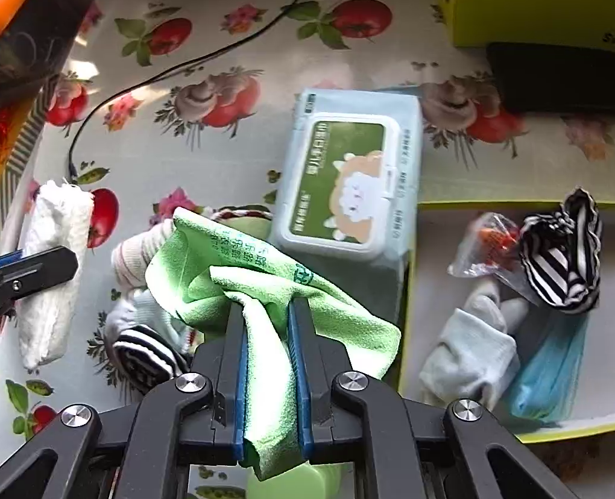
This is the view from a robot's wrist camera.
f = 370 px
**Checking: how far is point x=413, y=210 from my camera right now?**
roughly 216 mm

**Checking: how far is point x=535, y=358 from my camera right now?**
roughly 192 mm

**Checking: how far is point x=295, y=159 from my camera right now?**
roughly 232 mm

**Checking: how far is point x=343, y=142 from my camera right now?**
roughly 225 mm

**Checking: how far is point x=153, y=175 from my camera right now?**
roughly 339 mm

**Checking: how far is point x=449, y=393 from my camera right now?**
roughly 192 mm

